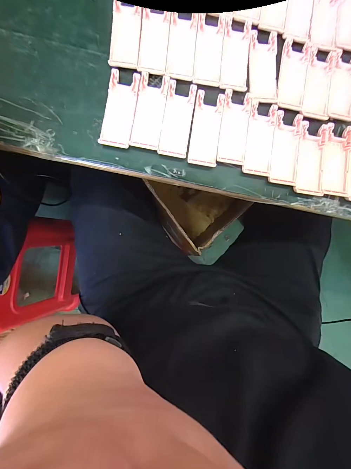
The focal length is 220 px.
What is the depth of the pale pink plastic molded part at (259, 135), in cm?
31.3
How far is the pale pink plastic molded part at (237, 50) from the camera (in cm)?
32.1
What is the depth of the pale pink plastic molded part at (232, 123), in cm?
31.1
